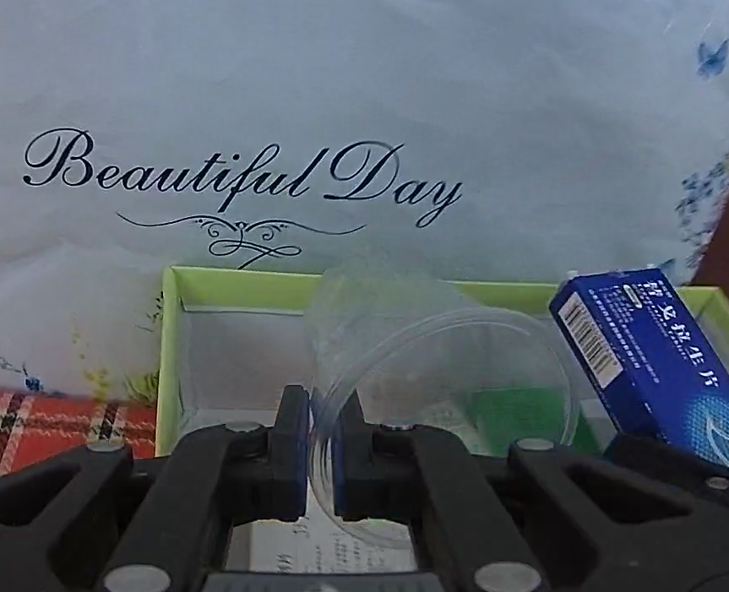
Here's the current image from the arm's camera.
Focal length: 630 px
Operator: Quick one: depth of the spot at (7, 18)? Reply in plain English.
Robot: The spot at (7, 18) lies at roughly 6.8 inches from the camera.
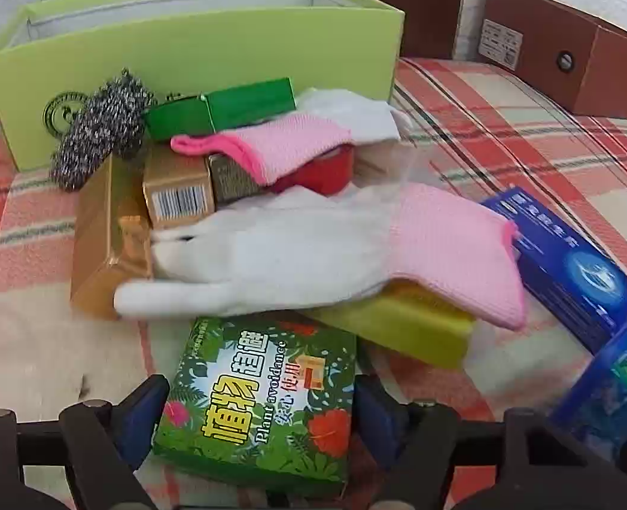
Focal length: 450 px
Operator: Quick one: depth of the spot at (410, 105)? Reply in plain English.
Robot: The spot at (410, 105) lies at roughly 14.5 inches from the camera.
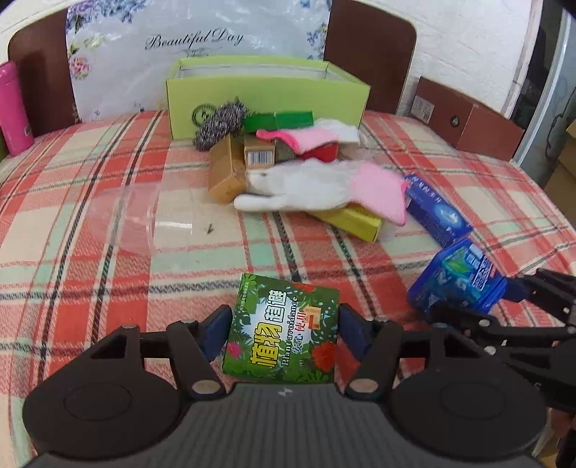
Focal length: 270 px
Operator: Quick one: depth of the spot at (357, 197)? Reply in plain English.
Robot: The spot at (357, 197) lies at roughly 8.5 inches from the camera.
